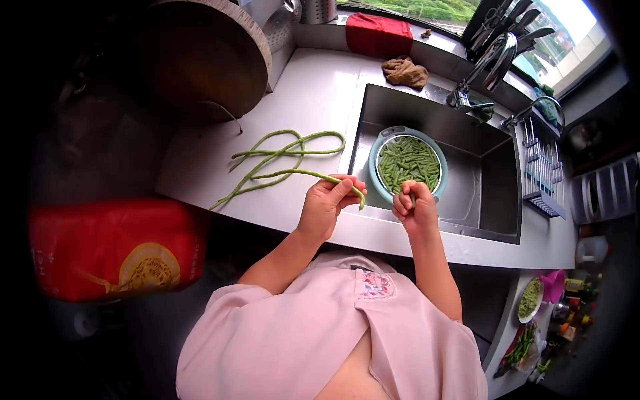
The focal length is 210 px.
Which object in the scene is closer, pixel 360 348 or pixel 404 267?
pixel 360 348

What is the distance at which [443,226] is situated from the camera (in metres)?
0.445

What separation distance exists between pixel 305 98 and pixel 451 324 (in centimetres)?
58.2

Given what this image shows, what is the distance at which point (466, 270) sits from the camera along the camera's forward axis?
81.7cm

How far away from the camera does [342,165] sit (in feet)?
1.529

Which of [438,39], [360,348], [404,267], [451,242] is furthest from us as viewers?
[438,39]

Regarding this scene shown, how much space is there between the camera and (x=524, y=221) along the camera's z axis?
17.96 inches

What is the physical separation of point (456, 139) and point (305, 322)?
868mm

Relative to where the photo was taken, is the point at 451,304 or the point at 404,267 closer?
the point at 451,304

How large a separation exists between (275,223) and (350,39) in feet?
1.867

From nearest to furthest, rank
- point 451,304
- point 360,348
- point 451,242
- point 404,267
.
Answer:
point 360,348 → point 451,304 → point 451,242 → point 404,267

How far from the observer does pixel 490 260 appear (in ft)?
1.446

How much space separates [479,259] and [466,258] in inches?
2.09

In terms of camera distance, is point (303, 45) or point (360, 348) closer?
point (360, 348)

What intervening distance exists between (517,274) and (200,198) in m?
1.045

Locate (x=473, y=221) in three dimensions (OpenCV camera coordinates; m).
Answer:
(0.497, 0.085, 0.651)

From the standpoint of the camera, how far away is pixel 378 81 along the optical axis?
1.733 feet

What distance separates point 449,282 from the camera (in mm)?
323

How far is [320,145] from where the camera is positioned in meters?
0.467

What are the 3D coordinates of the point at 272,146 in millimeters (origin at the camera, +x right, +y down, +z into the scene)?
(-163, -126, 460)

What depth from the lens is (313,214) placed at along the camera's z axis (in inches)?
12.20

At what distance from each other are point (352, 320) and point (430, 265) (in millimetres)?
186

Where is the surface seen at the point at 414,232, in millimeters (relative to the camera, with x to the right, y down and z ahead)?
(131, 60, 346)
